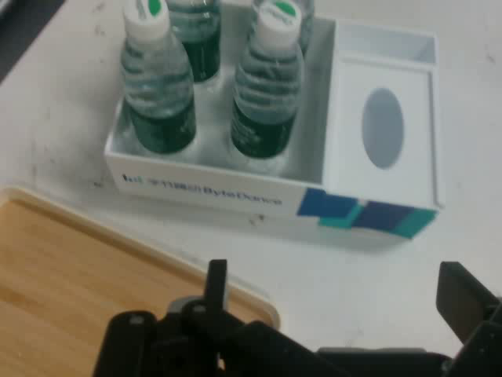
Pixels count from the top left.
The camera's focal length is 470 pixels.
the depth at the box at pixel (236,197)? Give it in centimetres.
approx. 44.5cm
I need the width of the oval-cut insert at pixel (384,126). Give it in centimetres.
approx. 3.8cm
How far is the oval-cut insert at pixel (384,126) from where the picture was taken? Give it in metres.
approx. 0.440m
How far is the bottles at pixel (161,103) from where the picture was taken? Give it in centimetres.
approx. 38.6cm
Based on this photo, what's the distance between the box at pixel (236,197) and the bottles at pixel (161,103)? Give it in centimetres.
approx. 11.4cm
